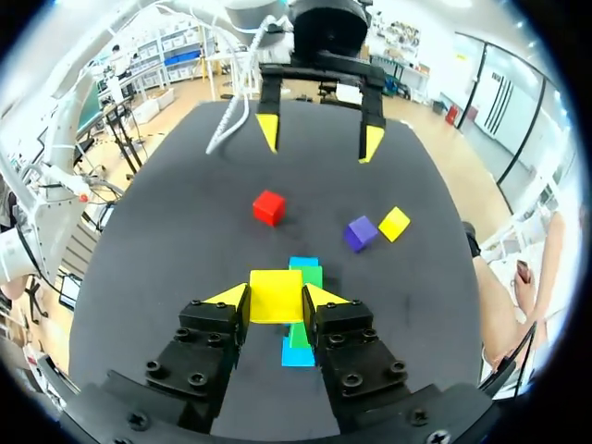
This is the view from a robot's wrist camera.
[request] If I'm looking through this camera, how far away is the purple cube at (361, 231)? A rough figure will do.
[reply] 23 centimetres
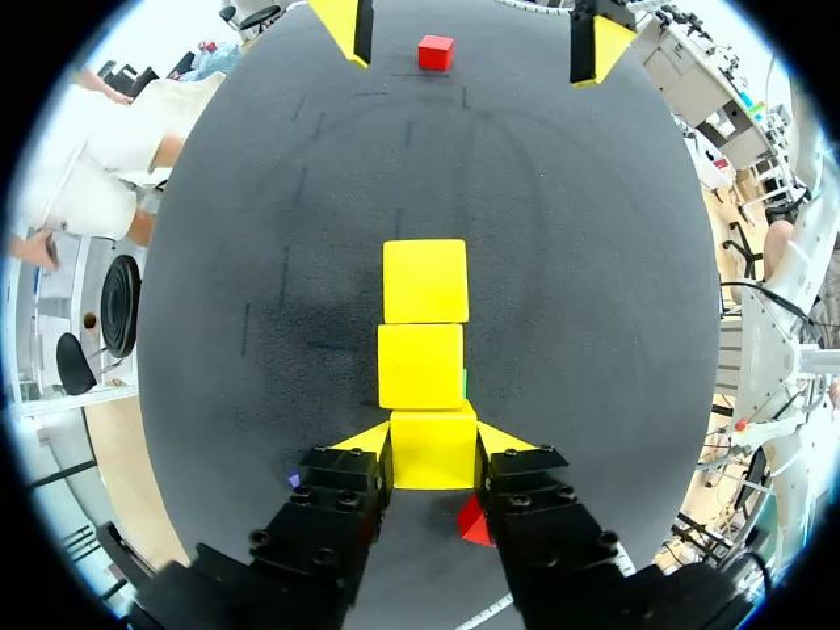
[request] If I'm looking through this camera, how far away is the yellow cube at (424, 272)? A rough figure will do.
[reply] 10 centimetres
